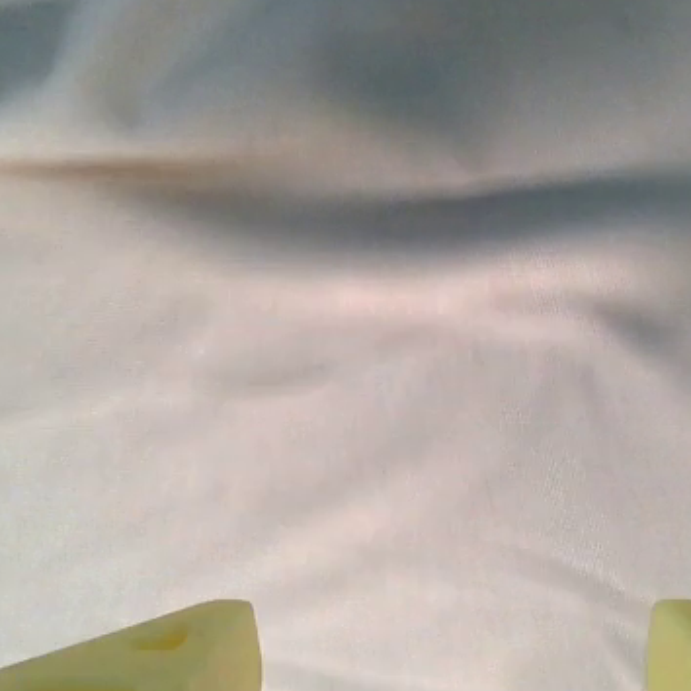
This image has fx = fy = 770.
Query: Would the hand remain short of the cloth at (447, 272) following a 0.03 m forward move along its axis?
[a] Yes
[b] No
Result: a
